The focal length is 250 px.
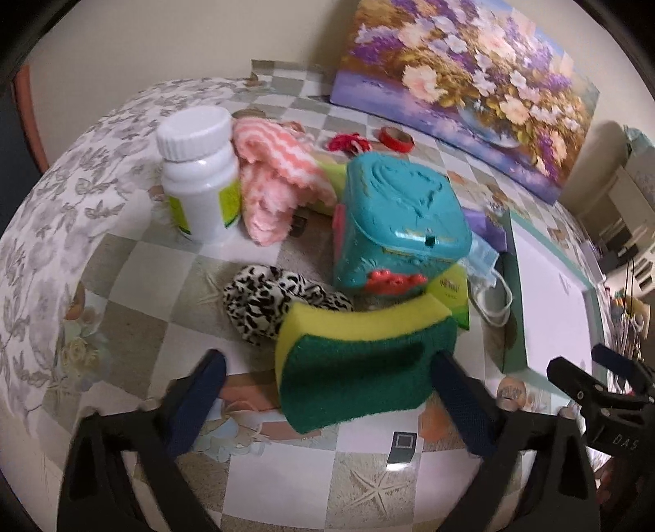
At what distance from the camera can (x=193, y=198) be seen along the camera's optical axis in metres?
0.143

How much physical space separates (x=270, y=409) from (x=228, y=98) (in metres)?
0.470

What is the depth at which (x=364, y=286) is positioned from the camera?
0.175 metres

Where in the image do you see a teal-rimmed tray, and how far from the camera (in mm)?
(516, 295), 207 mm

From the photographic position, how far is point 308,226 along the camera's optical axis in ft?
0.725

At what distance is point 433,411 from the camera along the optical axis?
0.531ft

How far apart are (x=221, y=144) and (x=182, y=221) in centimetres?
6.7

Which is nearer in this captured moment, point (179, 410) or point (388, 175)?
point (179, 410)

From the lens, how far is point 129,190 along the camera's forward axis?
20.2cm

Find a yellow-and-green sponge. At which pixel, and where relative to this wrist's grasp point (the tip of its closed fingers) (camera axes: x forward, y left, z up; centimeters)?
(360, 360), offset (-2.2, -1.5, -0.1)

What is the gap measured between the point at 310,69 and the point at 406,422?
0.554 metres

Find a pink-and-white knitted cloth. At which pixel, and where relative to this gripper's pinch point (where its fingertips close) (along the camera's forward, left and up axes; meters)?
(278, 184), offset (0.055, 0.037, 0.111)

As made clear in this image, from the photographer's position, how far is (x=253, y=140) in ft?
0.489

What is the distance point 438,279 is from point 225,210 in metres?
0.175

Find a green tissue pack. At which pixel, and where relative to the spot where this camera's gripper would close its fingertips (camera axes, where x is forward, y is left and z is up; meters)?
(452, 293), offset (0.058, -0.104, 0.025)

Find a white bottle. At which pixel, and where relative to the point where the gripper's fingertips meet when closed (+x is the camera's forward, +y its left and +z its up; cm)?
[200, 172], offset (0.1, 7.8, 10.3)

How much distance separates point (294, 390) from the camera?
10.9 centimetres

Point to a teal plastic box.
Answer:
(398,227)

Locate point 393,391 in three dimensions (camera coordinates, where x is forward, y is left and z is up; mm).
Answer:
(124, -36, -60)

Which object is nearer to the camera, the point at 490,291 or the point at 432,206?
the point at 432,206

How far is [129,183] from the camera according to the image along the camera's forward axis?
207mm

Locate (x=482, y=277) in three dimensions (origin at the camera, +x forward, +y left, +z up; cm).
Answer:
(21.1, -15.2, 0.4)
